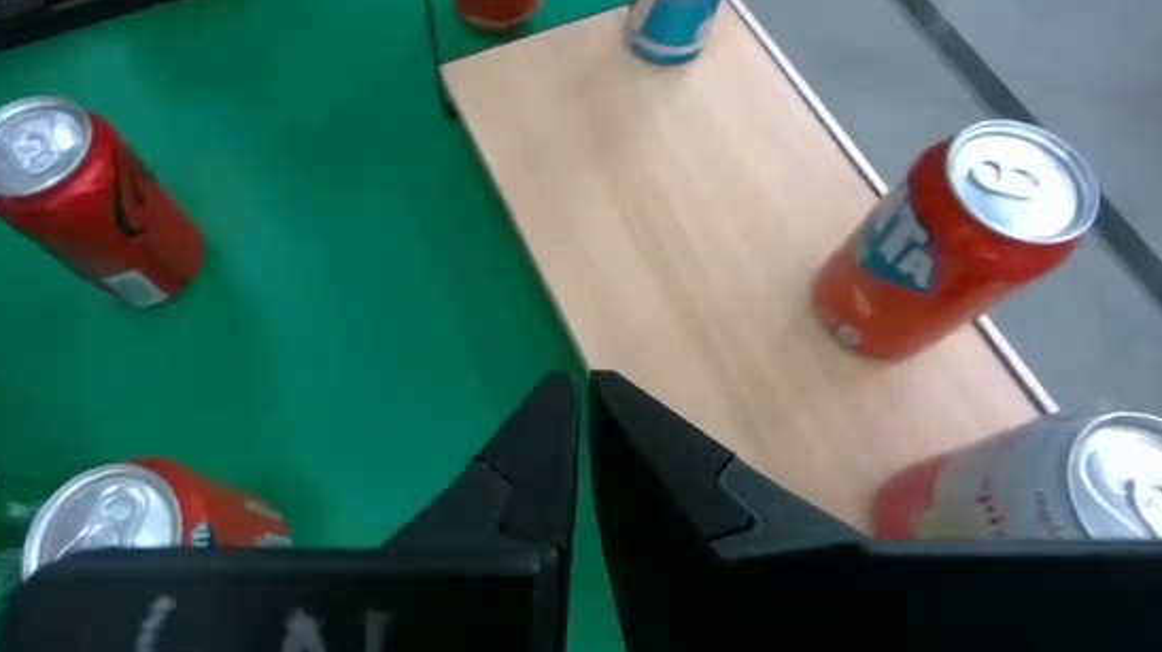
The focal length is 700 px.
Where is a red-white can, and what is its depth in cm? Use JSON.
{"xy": [139, 504], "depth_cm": 24.9}
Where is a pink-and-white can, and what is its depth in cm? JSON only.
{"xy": [1101, 476], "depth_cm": 21.0}
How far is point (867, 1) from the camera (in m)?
1.640
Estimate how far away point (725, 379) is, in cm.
34.8
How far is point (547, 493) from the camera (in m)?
0.067
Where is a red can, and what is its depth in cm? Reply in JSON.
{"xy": [62, 183], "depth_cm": 30.3}
